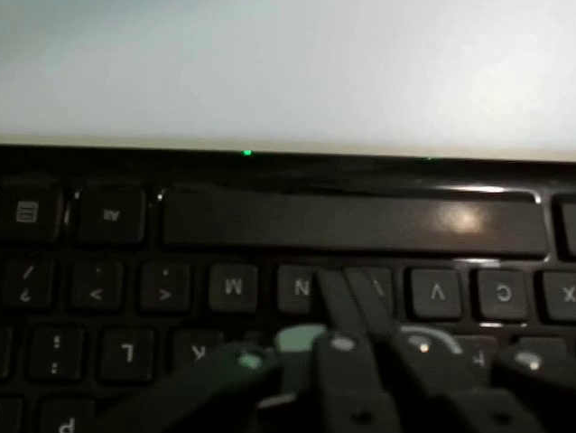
Longest visible extent of the space bar in centimeters? A rough figure will do. Digits only.
11
